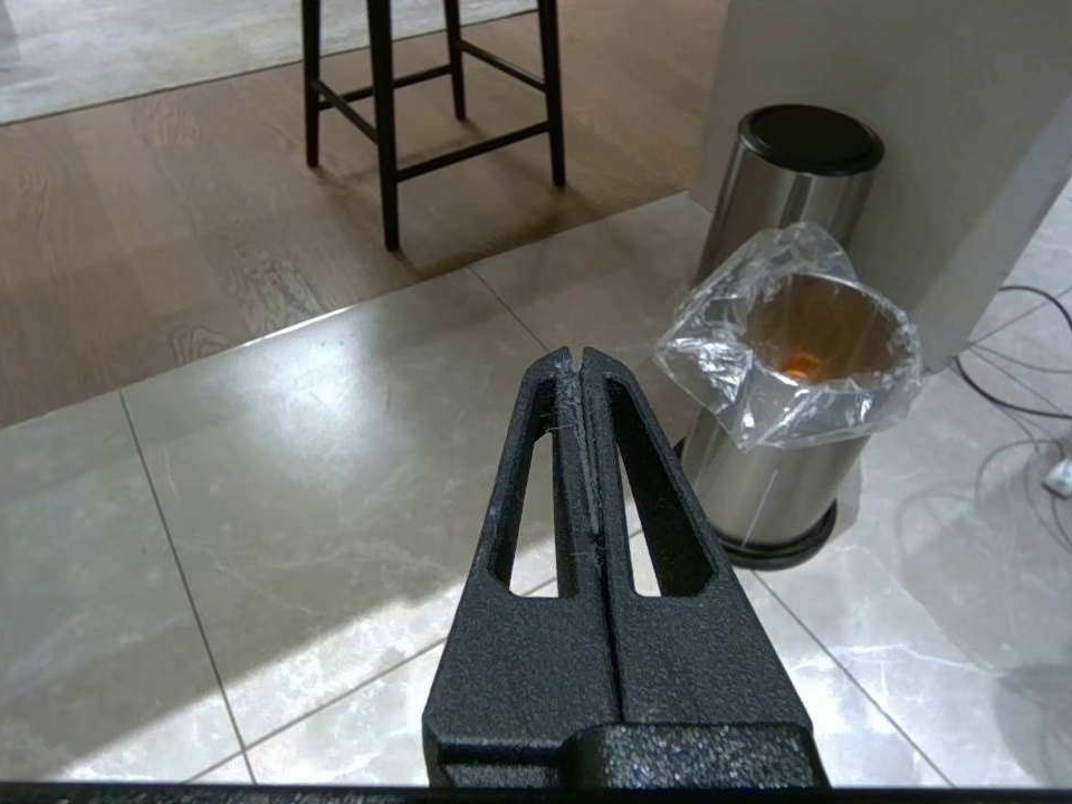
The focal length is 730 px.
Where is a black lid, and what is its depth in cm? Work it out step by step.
Location: (813, 141)
Opposite edges: (739, 127), (883, 151)
Span in the image = √((883 − 739)² + (151 − 127)²) = 146 px
Actual span ≈ 20.6 cm
Distance from the camera = focal length × actual span / span in the image = 730 × 20.6 / 146 = 103.0 cm
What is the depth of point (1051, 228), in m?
1.490
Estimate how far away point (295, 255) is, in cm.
140.1
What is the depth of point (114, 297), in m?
1.299
